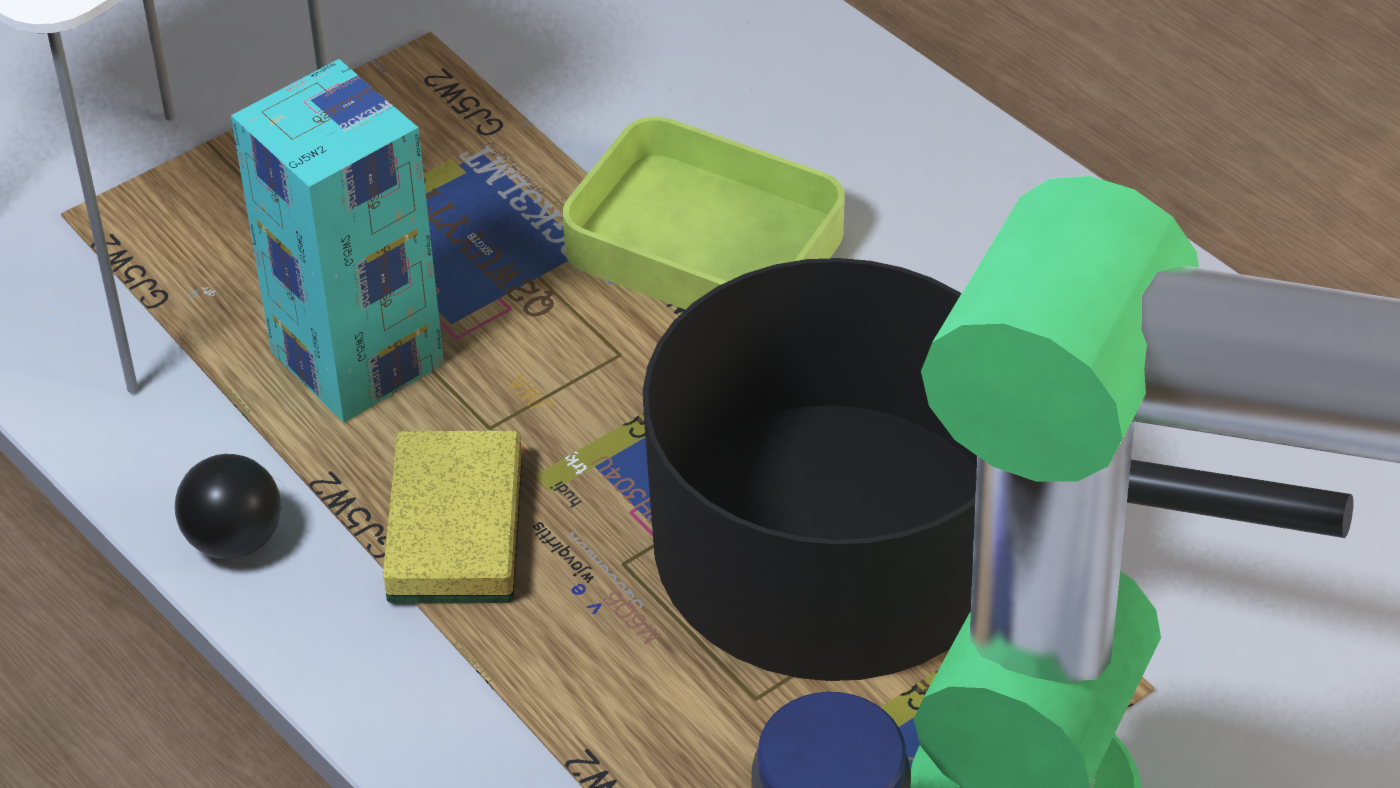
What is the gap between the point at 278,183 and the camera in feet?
5.179

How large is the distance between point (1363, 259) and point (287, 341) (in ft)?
4.177

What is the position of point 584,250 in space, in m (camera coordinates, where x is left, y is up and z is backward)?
(0.068, 0.084, -1.748)

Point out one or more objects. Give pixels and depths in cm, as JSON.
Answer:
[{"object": "box", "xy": [341, 237], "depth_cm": 158.7}, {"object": "ball", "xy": [227, 506], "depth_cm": 157.9}]

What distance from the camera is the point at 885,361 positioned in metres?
1.649

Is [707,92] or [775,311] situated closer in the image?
[775,311]

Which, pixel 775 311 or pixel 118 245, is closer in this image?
pixel 775 311

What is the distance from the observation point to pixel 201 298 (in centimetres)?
175.0

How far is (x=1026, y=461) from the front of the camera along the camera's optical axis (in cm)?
123.0

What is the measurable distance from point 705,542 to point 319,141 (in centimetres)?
29.6

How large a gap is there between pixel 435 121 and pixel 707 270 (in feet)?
0.710

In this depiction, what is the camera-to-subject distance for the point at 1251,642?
1573mm

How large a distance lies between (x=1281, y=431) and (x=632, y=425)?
537 millimetres

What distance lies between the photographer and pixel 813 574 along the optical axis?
1.489 metres

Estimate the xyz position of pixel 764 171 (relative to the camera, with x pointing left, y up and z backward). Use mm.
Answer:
(-39, 133, -1790)

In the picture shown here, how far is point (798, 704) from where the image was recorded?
139.3 centimetres

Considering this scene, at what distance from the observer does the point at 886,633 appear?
1530 mm

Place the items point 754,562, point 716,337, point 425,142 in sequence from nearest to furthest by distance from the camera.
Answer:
1. point 754,562
2. point 716,337
3. point 425,142
